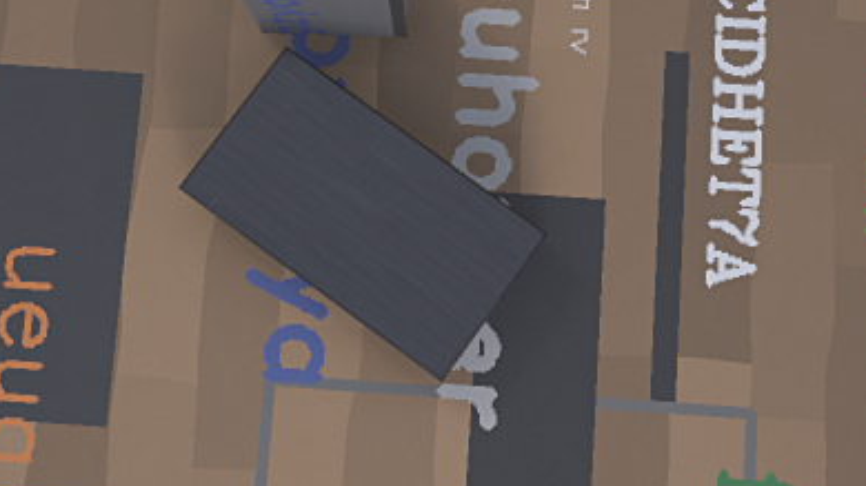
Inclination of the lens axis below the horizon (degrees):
86°
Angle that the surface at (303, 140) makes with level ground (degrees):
0°
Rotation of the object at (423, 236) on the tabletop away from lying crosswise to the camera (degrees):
36°
